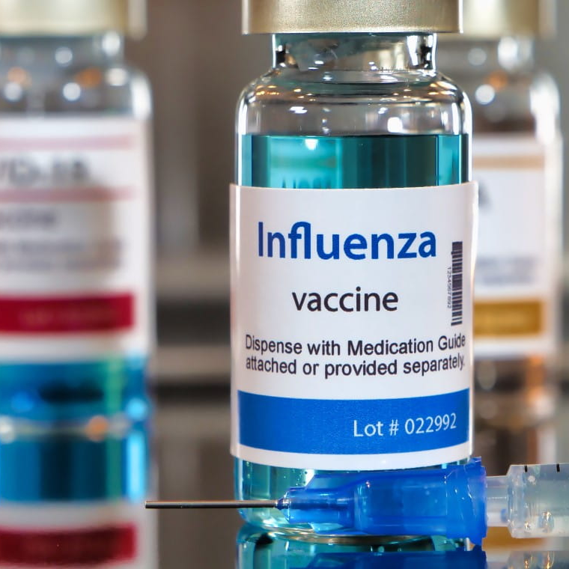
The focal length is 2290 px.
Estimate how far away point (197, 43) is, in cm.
31.0
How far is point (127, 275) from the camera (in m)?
0.267
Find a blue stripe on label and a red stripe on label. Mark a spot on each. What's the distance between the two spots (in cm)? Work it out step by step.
Blue stripe on label: at (355, 423), depth ≈ 20.3 cm
Red stripe on label: at (46, 314), depth ≈ 26.3 cm
Gap in the image plane ≈ 3.8 cm
Depth gap = 26.3 − 20.3 = 6.0 cm
Distance = √(gap in the image plane² + depth gap²) = √(3.8² + 6.0²) = 7.1 cm
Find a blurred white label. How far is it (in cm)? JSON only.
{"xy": [54, 236], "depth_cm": 26.1}
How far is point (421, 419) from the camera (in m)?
0.205
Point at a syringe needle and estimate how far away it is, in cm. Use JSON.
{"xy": [208, 504], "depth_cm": 20.1}
